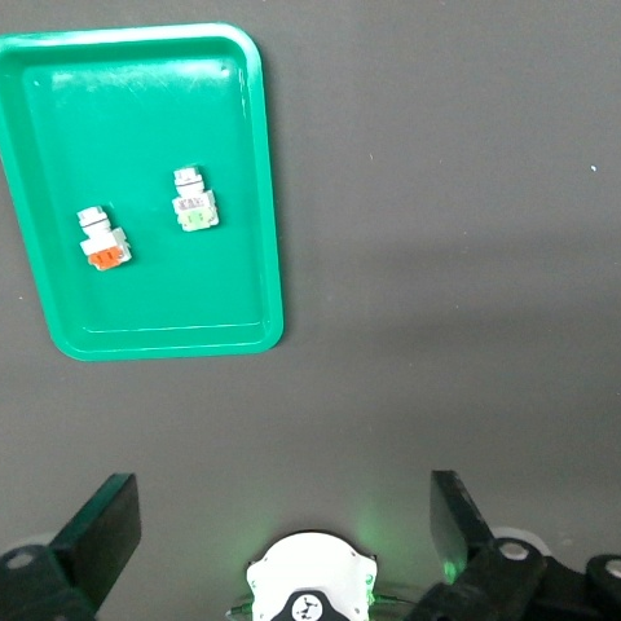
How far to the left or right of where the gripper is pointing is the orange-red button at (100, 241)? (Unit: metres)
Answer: Just about 0.217 m left.
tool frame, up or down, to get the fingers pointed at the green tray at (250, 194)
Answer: It's up in the gripper's frame.
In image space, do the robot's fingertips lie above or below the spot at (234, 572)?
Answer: The robot's fingertips appear above the spot at (234, 572) in the photo.
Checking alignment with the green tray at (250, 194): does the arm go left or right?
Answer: left
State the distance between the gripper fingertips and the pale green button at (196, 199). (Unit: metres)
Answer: Distance is 0.401 m.
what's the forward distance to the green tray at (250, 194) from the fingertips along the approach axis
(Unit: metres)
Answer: That'd be 0.382 m.
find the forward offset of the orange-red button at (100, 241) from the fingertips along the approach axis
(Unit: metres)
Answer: Around 0.366 m forward.
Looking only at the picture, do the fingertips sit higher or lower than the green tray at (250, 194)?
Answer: The fingertips are lower in the picture.
